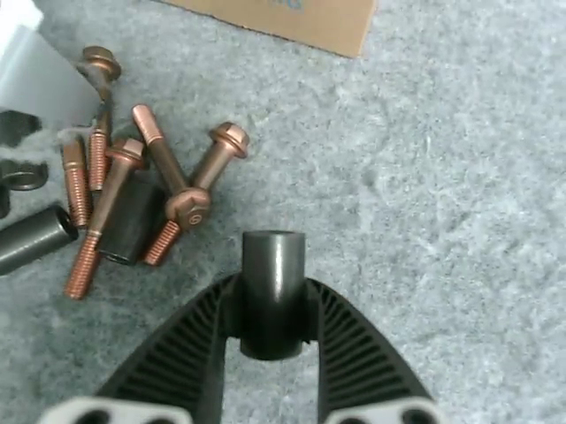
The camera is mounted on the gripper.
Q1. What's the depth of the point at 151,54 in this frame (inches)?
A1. About 8.5 in

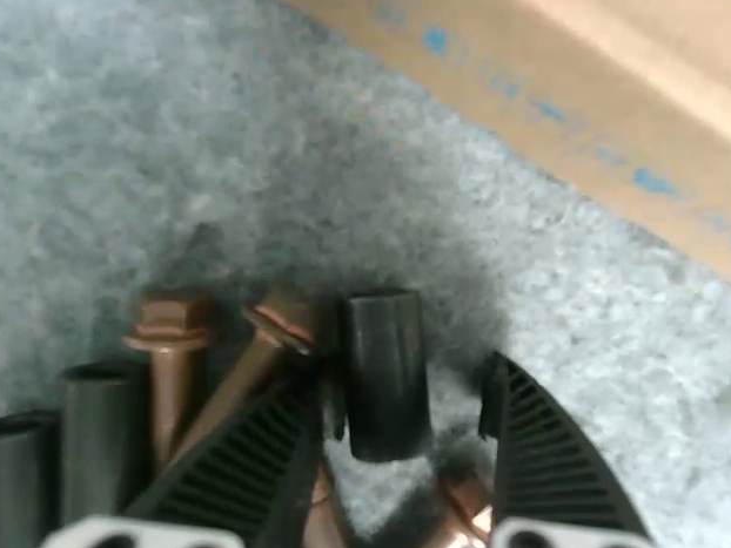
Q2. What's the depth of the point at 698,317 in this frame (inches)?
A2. About 4.8 in

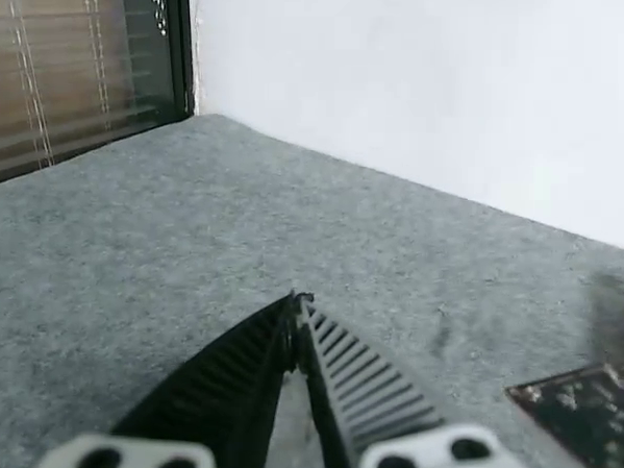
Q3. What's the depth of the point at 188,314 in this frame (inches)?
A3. About 12.1 in

